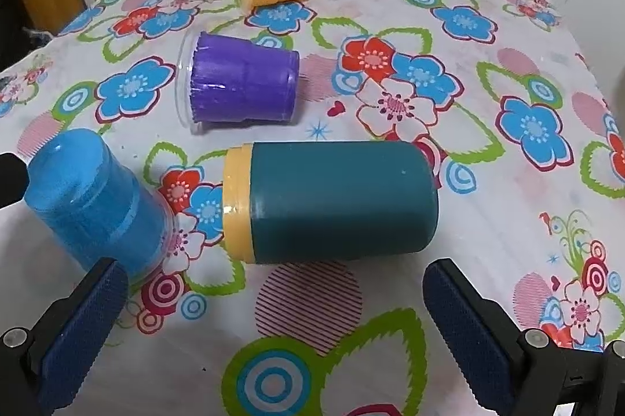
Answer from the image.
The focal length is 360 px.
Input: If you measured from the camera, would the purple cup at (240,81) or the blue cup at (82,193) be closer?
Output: the blue cup
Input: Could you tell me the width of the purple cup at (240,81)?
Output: roughly 72 millimetres
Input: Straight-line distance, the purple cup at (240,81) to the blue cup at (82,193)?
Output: roughly 127 millimetres
